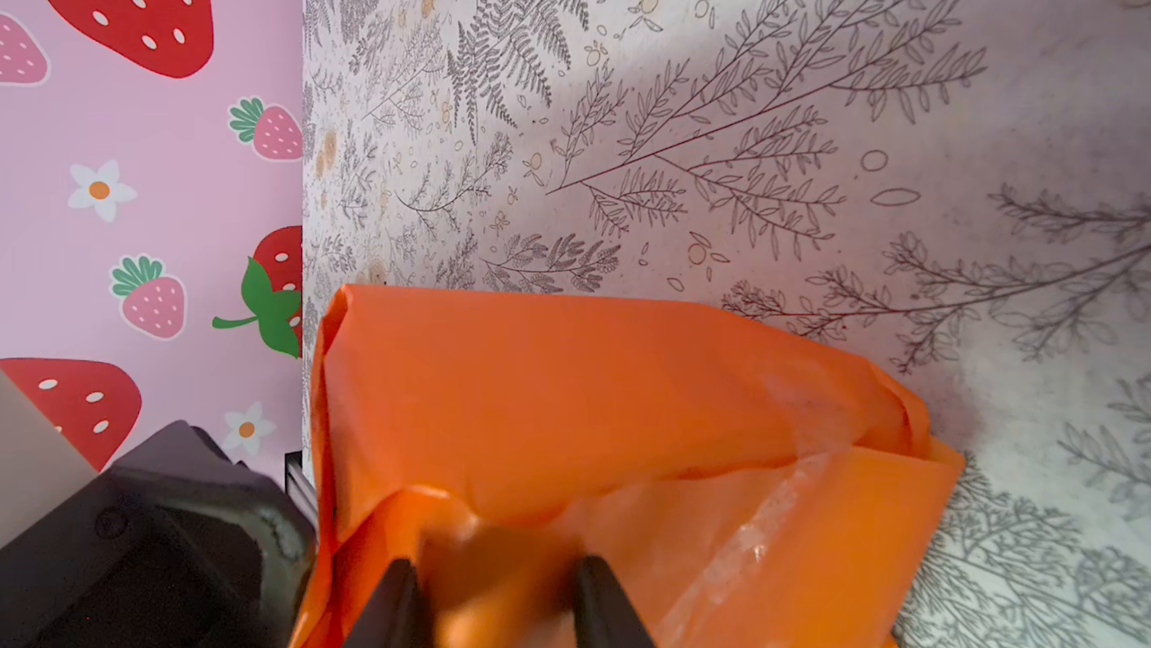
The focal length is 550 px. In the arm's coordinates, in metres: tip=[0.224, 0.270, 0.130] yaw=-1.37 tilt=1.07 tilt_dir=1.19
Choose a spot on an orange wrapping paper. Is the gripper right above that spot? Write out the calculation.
Orange wrapping paper: at (761, 472)
Going straight down, the gripper lands at: (501, 594)
Offset right in the image ≈ 0.019 m
Offset up in the image ≈ 0.017 m
Image right, in the arm's axes = (cos(yaw), sin(yaw)) = (cos(-1.37), sin(-1.37)) = (0.199, -0.980)
Image up, in the arm's axes = (-sin(yaw), cos(yaw)) = (0.980, 0.199)
Move = offset right · image right + offset up · image up = 0.019 · (0.199, -0.980) + 0.017 · (0.980, 0.199) = (0.020, -0.015) m
Target = tip + move = (0.224, 0.270) + (0.020, -0.015) = (0.244, 0.255) m
Distance to move = √(0.020² + (-0.015)²) = 0.025 m
Lined up (within 0.02 m)? 0.025 ≥ 0.02, so no
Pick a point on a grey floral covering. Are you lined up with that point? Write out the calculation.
Grey floral covering: at (853, 71)
Going straight down, the gripper lands at: (501, 594)
Offset right in the image ≈ 0.005 m
Offset up in the image ≈ 0.111 m
Image right, in the arm's axes = (cos(yaw), sin(yaw)) = (cos(-1.37), sin(-1.37)) = (0.199, -0.980)
Image up, in the arm's axes = (-sin(yaw), cos(yaw)) = (0.980, 0.199)
Move = offset right · image right + offset up · image up = 0.005 · (0.199, -0.980) + 0.111 · (0.980, 0.199) = (0.110, 0.017) m
Target = tip + move = (0.224, 0.270) + (0.110, 0.017) = (0.334, 0.287) m
Distance to move = √(0.110² + 0.017²) = 0.111 m
Lined up (within 0.02 m)? 0.111 ≥ 0.02, so no
